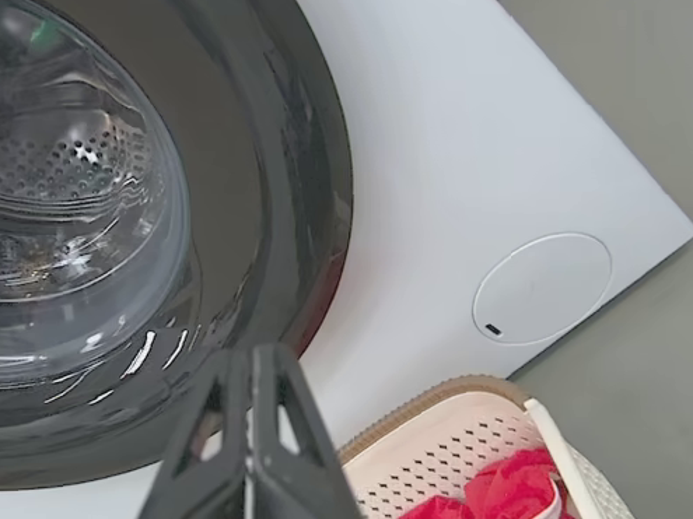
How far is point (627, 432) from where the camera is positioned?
588 mm

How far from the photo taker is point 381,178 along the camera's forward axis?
0.51 meters

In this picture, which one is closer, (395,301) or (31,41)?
(31,41)

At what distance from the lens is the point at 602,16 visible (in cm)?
88.8

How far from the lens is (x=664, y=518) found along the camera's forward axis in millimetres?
530

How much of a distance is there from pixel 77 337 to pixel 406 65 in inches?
12.69

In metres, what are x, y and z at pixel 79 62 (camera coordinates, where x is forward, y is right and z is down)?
(0.421, -0.167, -0.124)

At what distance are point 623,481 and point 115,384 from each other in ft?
1.35

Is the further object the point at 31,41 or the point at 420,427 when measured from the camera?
the point at 420,427

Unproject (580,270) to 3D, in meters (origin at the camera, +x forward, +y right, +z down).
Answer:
(0.622, 0.196, 0.011)

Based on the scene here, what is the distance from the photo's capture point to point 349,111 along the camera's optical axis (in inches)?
18.33

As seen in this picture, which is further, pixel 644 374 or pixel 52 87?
pixel 644 374

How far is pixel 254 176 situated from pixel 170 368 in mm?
179

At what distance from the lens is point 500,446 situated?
57.3 centimetres

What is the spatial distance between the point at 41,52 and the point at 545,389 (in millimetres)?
511

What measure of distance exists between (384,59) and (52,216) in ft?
0.85

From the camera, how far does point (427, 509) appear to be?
1.988ft

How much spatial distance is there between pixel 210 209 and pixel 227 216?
0.040ft

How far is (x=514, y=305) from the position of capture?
62.4cm

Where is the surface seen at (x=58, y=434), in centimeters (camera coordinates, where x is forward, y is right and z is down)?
(53.8, -23.9, 14.5)

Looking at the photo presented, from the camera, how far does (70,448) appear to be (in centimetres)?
54.5
